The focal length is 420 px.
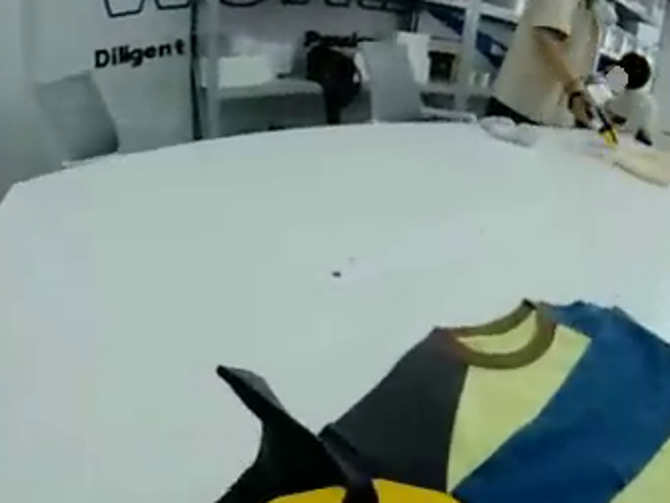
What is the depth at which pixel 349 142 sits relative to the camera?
0.896 meters

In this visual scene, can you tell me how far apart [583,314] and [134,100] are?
7.947 feet

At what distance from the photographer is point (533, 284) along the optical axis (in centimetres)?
44.8

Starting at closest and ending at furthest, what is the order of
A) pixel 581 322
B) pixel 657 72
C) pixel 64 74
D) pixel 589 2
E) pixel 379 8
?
pixel 581 322
pixel 589 2
pixel 64 74
pixel 379 8
pixel 657 72

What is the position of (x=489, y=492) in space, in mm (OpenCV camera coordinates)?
(97, 150, 223)

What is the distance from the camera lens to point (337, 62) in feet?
6.596

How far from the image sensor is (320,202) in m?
0.603

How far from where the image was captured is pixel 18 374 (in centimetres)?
29.2

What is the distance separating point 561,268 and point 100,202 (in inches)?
26.72

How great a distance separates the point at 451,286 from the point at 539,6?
1.249 meters

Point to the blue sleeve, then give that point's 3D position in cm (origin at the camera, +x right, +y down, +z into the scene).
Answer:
(585, 438), at (18.8, 13.6, 25.5)

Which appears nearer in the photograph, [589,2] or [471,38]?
[589,2]

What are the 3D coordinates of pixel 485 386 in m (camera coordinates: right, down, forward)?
(0.119, 0.105, 0.308)

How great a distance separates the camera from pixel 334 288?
42.3 cm

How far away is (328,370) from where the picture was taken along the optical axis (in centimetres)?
32.5

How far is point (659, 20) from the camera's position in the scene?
322.5 centimetres

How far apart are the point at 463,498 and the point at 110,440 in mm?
246

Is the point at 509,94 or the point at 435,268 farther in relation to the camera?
the point at 509,94
